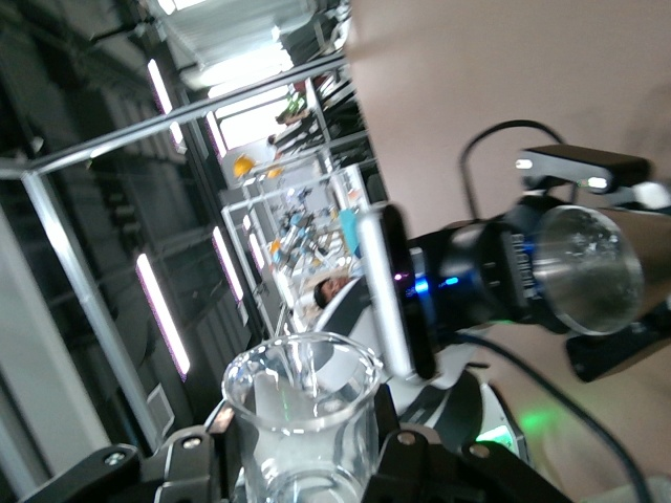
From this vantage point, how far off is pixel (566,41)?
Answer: 33.0 cm from the camera.
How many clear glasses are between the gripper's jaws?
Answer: Just one
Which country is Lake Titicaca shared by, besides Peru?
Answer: Bolivia
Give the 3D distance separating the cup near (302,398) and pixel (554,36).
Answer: About 36.3 cm apart.
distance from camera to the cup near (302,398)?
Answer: It's roughly 15.4 cm from the lens.
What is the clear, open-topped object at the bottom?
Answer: It is a clear glass or beaker.
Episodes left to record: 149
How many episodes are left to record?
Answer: There are 149 episodes left to record.
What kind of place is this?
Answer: It looks like a large indoor robotics lab or workshop with strip lights on a dark ceiling.
